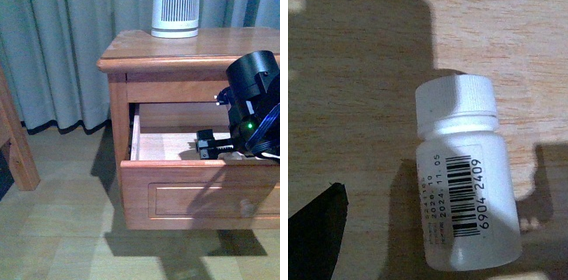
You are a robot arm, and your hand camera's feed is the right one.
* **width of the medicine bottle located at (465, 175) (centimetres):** 2.7
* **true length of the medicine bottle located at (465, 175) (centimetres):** 5.4
